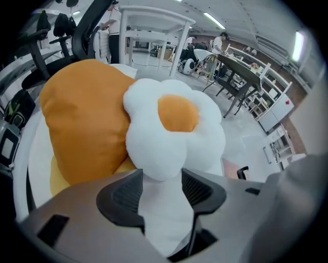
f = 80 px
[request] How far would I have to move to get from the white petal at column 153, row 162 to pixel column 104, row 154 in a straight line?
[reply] approx. 10 cm
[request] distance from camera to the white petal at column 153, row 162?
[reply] approx. 14 cm
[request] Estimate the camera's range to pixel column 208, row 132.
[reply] approx. 18 cm
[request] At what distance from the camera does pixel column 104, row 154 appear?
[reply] approx. 13 cm
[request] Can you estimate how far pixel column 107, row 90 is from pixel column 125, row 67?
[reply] approx. 36 cm
